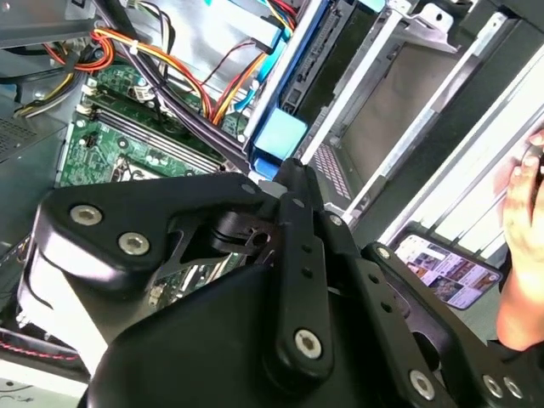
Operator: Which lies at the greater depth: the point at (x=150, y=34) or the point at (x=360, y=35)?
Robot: the point at (x=150, y=34)
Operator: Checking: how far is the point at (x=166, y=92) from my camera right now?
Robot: about 26.2 centimeters
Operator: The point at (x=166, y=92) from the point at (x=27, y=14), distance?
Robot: about 9.3 centimeters
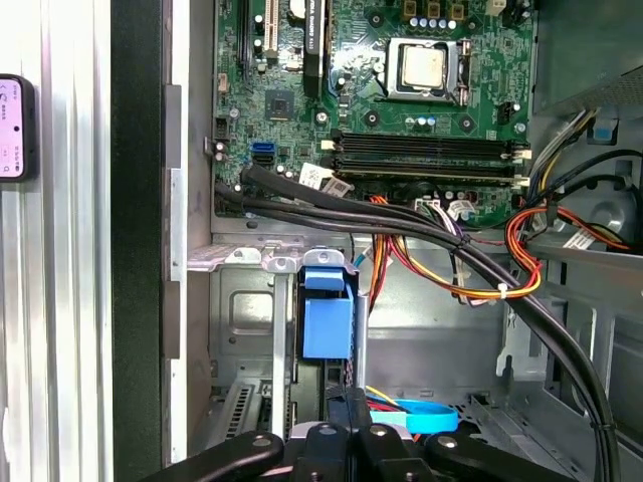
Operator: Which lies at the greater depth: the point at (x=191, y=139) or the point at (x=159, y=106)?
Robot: the point at (x=191, y=139)
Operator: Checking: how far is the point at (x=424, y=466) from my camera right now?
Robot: about 8.8 centimeters
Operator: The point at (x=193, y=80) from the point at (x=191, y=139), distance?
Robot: about 3.7 centimeters
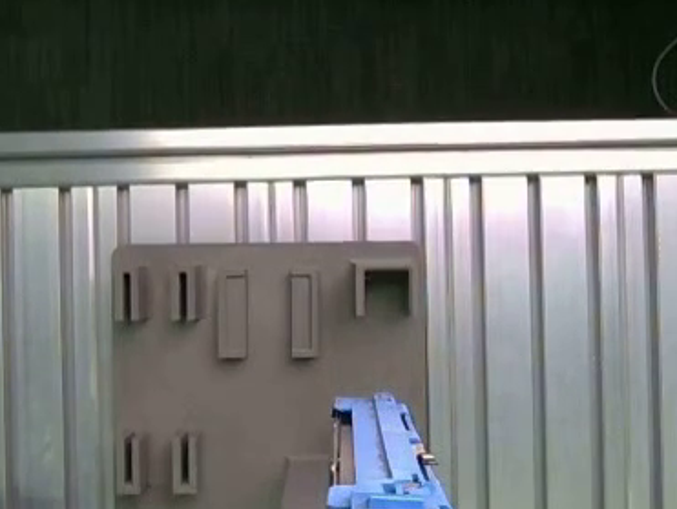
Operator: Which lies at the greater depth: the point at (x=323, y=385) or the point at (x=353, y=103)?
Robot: the point at (x=353, y=103)
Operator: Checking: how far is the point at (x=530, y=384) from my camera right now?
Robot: about 49.0 centimeters
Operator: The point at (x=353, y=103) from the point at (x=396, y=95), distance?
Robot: about 8.2 centimeters
